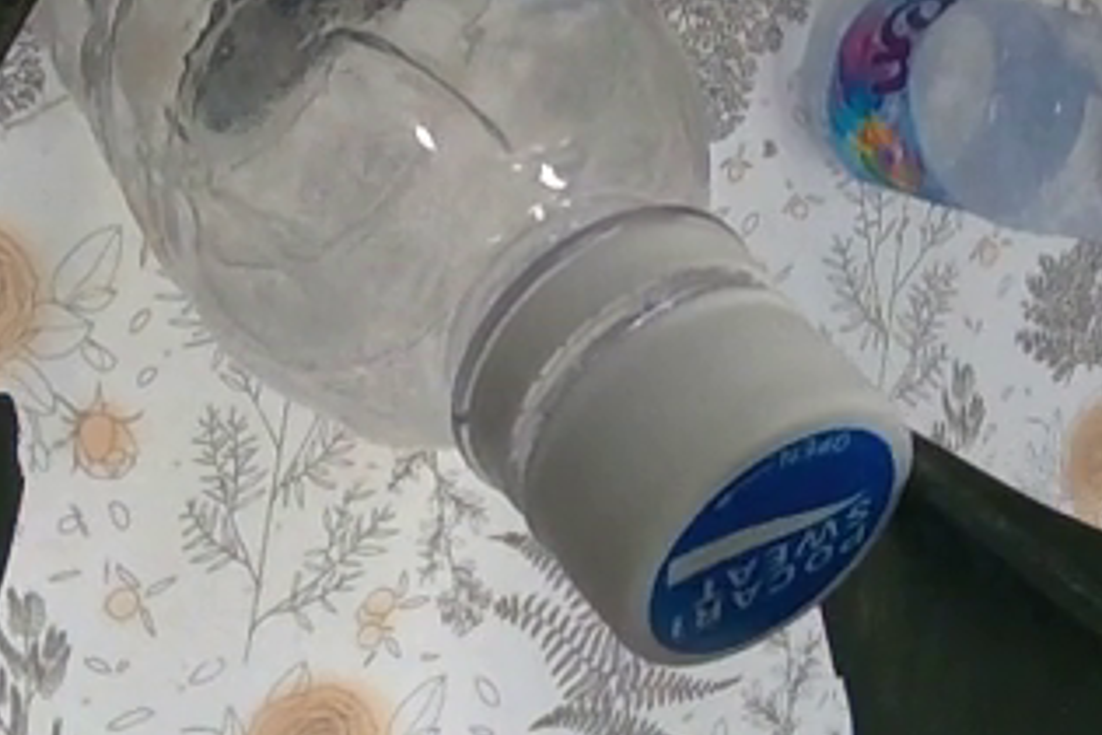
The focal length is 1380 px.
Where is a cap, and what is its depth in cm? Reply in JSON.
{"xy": [708, 463], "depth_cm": 10.2}
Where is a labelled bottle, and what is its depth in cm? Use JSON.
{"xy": [397, 127], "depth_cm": 12.5}
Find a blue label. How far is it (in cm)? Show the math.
Pixel: (802, 516)
Opposite edges: (668, 646), (876, 438)
Apparent size = sqrt((876 - 668)**2 + (646 - 438)**2) = 294 px
Physical size ~ 2.3 cm
Distance = focal length * physical size / apparent size = 1380 * 2.3 / 294 = 10.8 cm
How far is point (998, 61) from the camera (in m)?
0.355
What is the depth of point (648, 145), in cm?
12.6
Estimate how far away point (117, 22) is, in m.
0.162
